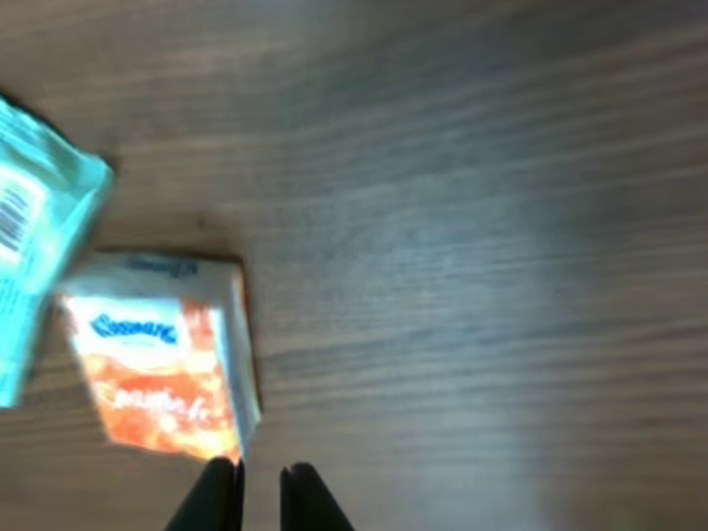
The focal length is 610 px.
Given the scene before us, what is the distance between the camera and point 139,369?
17.7cm

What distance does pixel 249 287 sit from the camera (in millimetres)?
186

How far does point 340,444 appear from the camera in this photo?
0.750 feet

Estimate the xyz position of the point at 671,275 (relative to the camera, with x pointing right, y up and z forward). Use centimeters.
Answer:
(7.9, -0.3, 16.5)

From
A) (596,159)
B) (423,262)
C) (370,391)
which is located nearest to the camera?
(596,159)

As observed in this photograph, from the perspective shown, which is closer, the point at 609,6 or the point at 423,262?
the point at 609,6

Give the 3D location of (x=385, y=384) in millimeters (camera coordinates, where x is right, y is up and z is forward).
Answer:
(10, -39, 205)

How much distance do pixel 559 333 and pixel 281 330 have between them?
0.083 m

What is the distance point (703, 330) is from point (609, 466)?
64 mm

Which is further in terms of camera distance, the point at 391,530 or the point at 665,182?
the point at 391,530

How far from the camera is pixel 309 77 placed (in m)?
0.142

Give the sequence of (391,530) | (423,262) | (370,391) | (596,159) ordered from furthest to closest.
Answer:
(391,530) → (370,391) → (423,262) → (596,159)

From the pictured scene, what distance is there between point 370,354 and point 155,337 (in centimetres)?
6.9

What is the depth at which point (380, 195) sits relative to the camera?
16.0 cm

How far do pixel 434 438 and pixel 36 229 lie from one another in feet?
0.488

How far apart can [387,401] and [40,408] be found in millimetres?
152

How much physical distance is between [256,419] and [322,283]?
7.3 centimetres

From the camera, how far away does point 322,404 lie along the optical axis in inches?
8.50

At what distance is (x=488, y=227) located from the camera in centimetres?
16.2

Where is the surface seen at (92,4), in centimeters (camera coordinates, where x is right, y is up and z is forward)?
(-6.2, 6.2, 13.7)

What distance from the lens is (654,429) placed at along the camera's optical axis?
200 mm

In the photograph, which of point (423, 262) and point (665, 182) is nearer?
point (665, 182)

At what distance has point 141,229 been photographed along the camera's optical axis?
0.580 feet
